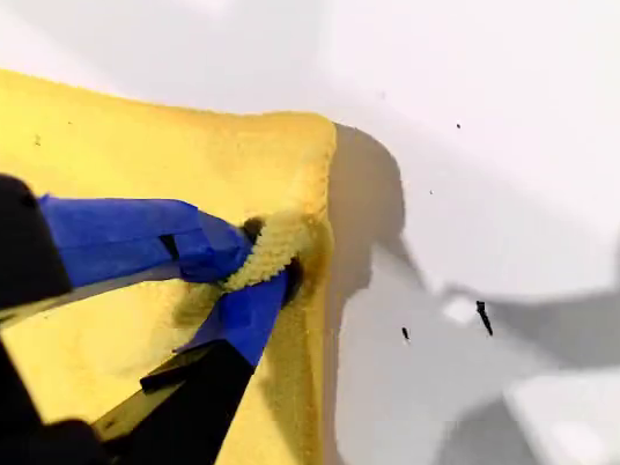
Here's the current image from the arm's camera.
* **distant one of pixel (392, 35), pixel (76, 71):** pixel (76, 71)
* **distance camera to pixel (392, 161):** 4.9 inches
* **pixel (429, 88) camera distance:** 4.6 inches
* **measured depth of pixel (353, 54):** 4.9 inches
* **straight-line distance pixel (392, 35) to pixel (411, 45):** 0.2 inches
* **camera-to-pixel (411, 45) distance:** 4.6 inches
